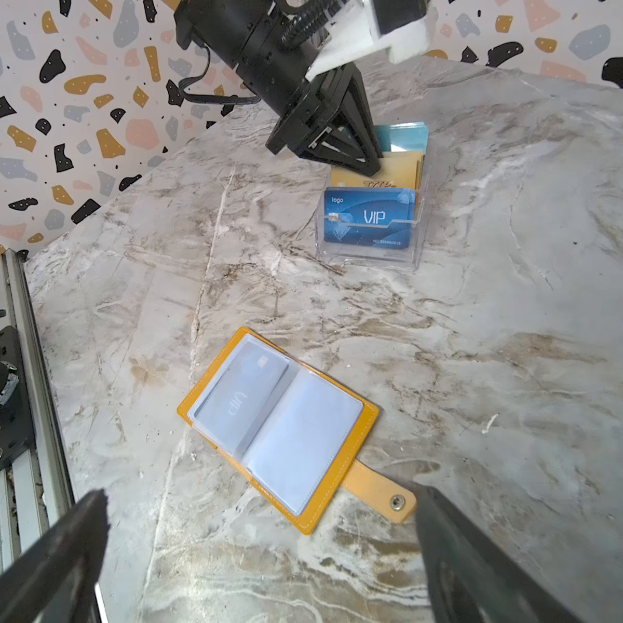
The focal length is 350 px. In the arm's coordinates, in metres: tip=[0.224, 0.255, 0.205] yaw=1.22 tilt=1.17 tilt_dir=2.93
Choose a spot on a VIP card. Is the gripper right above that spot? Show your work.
VIP card: pixel (245, 393)
Where the gripper would land: (343, 569)
Offset right in the image ≈ -0.068 m
Offset up in the image ≈ 0.123 m
Image right, in the arm's axes = (cos(yaw), sin(yaw)) = (cos(1.22), sin(1.22)) = (0.344, 0.939)
Image up, in the arm's axes = (-sin(yaw), cos(yaw)) = (-0.939, 0.344)
Move = offset right * image right + offset up * image up = -0.068 * (0.344, 0.939) + 0.123 * (-0.939, 0.344) = (-0.139, -0.022) m
New position = tip + move = (0.224, 0.255) + (-0.139, -0.022) = (0.085, 0.233) m
Length of the move = sqrt((-0.139)^2 + (-0.022)^2) = 0.141 m
Lined up (within 0.02 m)? 0.141 >= 0.02, so no
